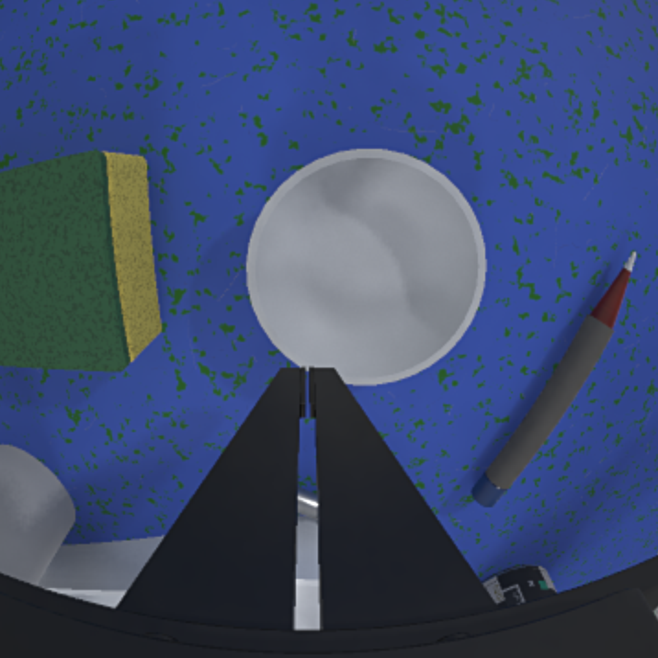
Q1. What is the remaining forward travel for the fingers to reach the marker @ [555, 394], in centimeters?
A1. 1.9 centimeters.

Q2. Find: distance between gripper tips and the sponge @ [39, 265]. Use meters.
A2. 0.099 meters.

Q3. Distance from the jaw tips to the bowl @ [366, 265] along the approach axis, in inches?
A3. 1.2 inches.

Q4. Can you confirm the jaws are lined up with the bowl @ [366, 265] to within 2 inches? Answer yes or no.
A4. Yes.

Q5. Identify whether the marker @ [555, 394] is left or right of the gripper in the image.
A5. Right.

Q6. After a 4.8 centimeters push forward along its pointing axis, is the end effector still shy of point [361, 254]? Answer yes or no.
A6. No.

